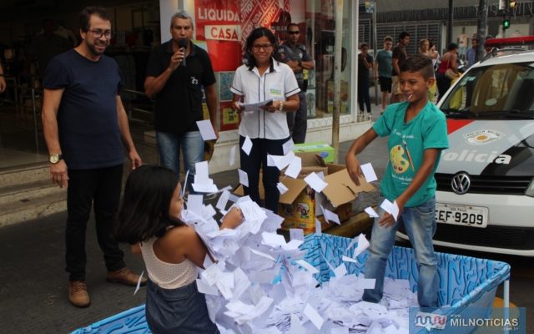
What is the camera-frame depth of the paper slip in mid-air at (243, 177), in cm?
438.7
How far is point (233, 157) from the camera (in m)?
4.562
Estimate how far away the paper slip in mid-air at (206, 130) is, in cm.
442.6
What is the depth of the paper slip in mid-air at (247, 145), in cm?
476.2
